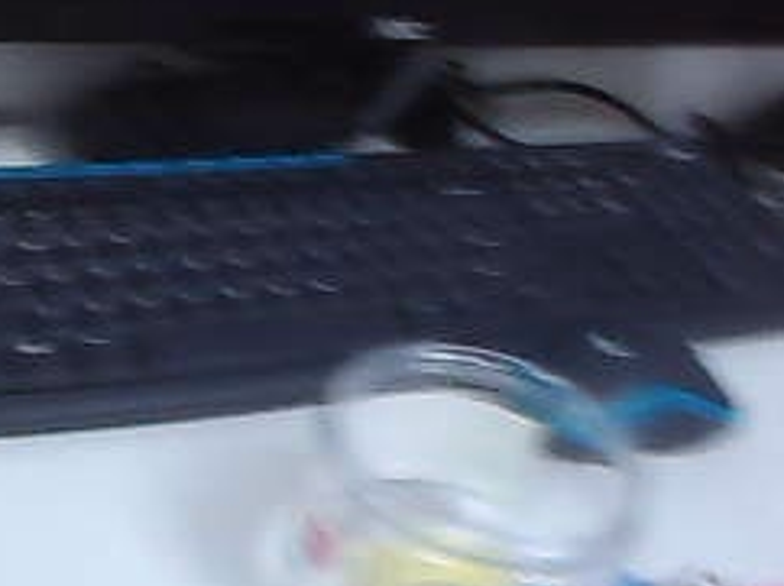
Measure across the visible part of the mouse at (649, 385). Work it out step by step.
True span ≈ 6.5 cm
Edges: (576, 324), (710, 436)
Span in the image = sqrt((710 - 576)^2 + (436 - 324)^2) = 175 px
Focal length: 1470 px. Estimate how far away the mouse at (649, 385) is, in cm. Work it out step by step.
Distance from the camera = focal length * true span / span in the image = 1470 * 6.5 / 175 = 54.6 cm
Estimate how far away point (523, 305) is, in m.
0.606
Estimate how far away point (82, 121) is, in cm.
68.2
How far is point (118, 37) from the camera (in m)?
0.628
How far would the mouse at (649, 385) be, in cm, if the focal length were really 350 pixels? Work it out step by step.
Distance from the camera = focal length * true span / span in the image = 350 * 6.5 / 175 = 13.0 cm
